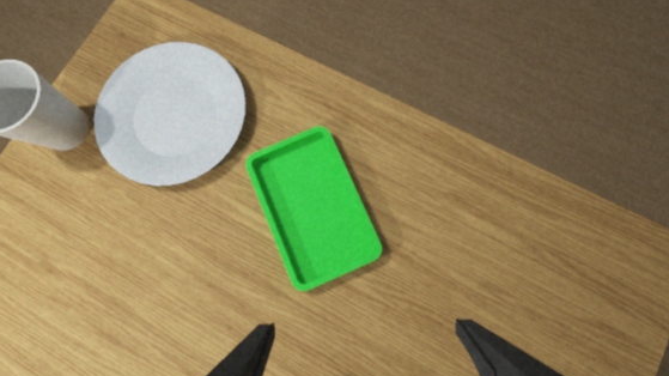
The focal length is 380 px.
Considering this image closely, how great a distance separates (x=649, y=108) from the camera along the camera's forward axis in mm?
1177

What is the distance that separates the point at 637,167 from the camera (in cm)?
113.9

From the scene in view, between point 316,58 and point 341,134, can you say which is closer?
point 341,134

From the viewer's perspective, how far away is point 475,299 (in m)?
0.412

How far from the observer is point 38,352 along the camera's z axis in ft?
1.424

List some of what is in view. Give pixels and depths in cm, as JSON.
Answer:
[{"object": "plate", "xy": [169, 114], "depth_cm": 48.6}, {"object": "cup", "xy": [13, 98], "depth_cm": 45.3}, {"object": "tray", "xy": [312, 208], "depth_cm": 44.5}]

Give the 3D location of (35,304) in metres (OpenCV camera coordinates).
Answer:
(-0.347, 0.135, 0.447)

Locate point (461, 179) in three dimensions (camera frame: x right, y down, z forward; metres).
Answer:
(0.150, -0.011, 0.444)

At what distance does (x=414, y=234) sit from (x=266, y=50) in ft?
0.992

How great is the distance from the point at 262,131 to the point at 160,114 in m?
0.132

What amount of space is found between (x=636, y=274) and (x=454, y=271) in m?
0.197

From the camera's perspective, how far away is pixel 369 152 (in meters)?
0.459

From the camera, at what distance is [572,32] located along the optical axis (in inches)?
49.41

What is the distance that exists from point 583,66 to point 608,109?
0.536 feet

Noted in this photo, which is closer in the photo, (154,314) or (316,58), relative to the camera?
(154,314)

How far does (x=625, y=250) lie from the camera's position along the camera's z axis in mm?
412

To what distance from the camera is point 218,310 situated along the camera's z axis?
0.430 meters
